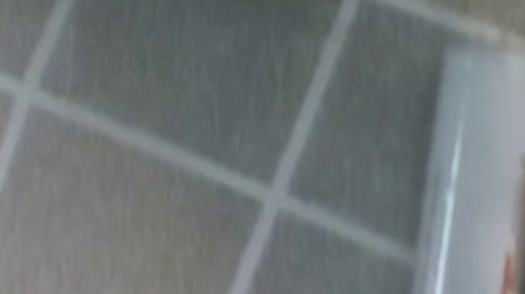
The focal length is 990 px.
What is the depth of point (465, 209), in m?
0.161
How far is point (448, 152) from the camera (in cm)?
16.2
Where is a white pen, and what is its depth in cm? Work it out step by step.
Pixel: (457, 255)
Opposite edges: (417, 253), (513, 266)
Size in pixels = √((513 - 417)² + (266 - 253)²) = 97 px
Real size ≈ 1.5 cm
Distance from the camera = focal length · real size / size in pixels = 990 · 1.5 / 97 = 15.3 cm
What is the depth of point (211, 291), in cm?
18.3
